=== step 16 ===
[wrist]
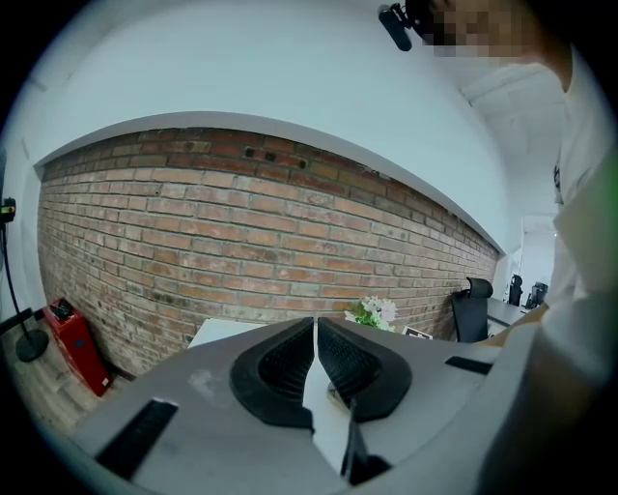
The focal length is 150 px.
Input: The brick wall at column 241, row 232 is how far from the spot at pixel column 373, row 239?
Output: 51.6cm
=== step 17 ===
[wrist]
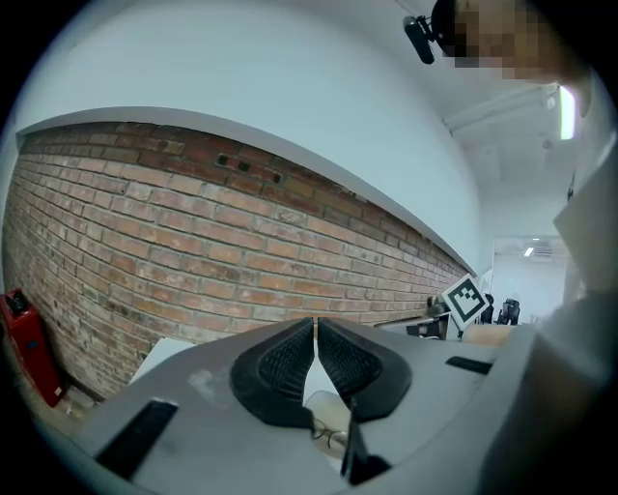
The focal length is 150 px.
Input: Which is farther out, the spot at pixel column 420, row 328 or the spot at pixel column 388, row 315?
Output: the spot at pixel column 388, row 315
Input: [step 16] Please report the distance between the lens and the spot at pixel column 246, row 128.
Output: 36.5cm
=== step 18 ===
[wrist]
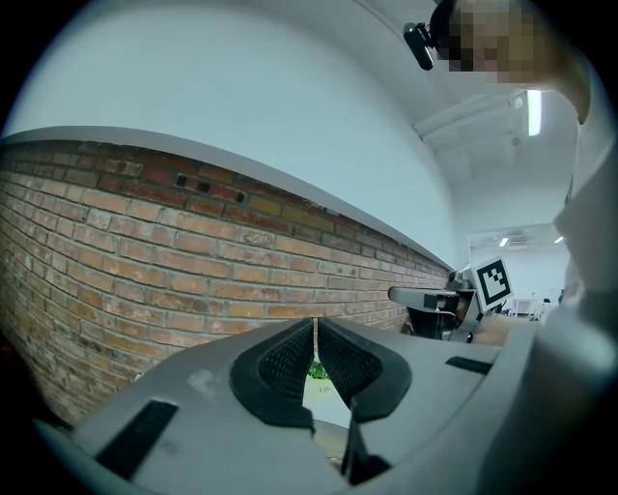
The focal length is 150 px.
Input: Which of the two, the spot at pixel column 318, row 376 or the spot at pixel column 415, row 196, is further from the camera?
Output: the spot at pixel column 415, row 196
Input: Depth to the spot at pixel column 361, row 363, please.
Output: 6.2cm
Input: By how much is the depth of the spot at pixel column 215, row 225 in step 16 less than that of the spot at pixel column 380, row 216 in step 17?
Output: 22.7cm
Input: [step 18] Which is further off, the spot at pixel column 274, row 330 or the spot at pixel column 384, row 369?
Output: the spot at pixel column 274, row 330
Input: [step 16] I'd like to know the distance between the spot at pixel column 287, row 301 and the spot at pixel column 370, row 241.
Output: 41.5cm
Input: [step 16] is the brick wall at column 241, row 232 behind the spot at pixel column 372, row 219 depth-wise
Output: no
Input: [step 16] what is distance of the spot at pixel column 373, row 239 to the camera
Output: 59.4cm
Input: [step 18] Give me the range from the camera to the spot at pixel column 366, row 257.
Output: 71.5cm
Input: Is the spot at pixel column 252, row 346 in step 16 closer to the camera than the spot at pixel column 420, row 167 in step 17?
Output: yes
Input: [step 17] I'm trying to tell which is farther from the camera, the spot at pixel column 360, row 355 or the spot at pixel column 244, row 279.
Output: the spot at pixel column 244, row 279
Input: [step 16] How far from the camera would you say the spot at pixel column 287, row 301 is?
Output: 52.8cm
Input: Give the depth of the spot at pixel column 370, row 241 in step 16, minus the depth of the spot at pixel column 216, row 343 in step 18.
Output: 52.8cm
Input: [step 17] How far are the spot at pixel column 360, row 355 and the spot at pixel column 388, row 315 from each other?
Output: 84.9cm
